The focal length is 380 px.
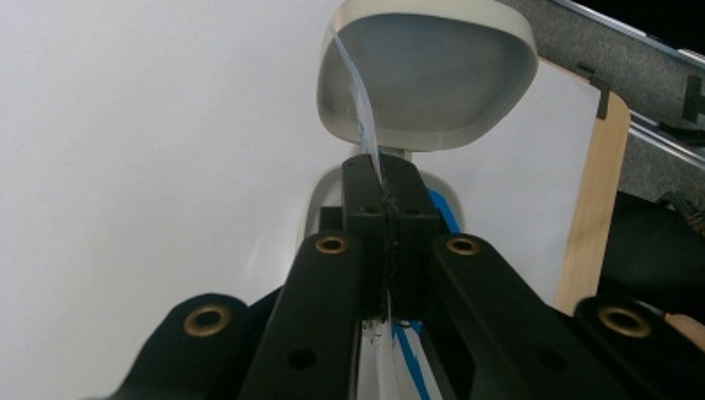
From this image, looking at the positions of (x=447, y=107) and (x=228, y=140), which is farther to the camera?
(x=228, y=140)

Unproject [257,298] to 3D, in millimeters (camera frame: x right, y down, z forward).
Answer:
(-62, 64, 249)

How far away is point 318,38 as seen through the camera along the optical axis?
323 mm

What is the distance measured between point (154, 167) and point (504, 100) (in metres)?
0.230

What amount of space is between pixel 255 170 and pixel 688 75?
62.97 inches

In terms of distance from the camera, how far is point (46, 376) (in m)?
0.218

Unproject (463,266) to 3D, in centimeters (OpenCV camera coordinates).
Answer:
(2.1, 1.3, 7.4)

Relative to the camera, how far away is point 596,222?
319 mm

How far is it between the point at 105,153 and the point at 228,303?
10.01 inches

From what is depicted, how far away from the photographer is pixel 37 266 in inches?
9.24

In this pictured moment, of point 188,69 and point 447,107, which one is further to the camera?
point 188,69

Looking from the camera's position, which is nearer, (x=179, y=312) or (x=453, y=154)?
(x=179, y=312)

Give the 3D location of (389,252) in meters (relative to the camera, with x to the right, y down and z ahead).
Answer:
(0.009, 0.012, 0.091)

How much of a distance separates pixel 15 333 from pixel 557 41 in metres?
1.445

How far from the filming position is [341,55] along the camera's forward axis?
12.8 cm

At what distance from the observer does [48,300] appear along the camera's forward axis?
0.754ft

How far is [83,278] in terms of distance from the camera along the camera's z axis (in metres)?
0.237

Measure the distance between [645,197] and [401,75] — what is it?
4.230 ft

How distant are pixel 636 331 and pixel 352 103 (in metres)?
0.121

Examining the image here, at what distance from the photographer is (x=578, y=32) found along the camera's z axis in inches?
49.24

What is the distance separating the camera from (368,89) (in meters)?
0.151

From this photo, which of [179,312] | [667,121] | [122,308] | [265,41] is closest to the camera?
[179,312]

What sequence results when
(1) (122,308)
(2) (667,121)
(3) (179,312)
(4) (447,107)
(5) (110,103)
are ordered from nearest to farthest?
(3) (179,312) < (4) (447,107) < (1) (122,308) < (5) (110,103) < (2) (667,121)
